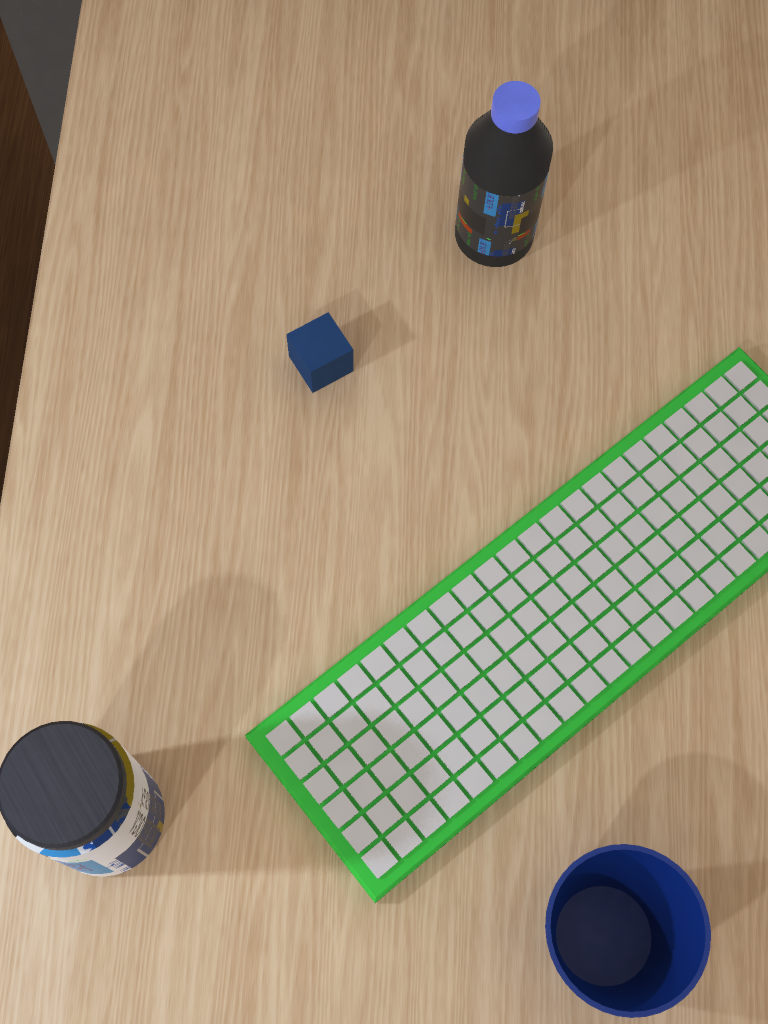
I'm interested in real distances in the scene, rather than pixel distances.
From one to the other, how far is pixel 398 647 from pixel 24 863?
0.266 meters

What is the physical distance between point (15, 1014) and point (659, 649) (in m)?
0.452

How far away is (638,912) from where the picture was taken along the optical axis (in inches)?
31.78

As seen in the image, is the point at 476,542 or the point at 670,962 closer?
the point at 670,962

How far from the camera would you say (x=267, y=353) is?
938 mm

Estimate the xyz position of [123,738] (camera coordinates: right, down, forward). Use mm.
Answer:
(-165, 144, 843)

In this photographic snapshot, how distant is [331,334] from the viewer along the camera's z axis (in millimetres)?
907

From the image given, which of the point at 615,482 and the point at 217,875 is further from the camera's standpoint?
the point at 615,482

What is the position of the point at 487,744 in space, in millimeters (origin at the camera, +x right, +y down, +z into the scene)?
(64, 145, 828)

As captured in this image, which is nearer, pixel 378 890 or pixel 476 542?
pixel 378 890

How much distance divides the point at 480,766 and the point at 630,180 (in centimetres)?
45.6

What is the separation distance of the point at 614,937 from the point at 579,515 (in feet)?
0.875

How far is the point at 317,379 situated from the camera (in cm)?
91.3

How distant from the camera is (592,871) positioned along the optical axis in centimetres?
77.6

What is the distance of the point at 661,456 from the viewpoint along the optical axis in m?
0.900

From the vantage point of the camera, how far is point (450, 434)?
91.9cm

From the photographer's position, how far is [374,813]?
0.813 meters
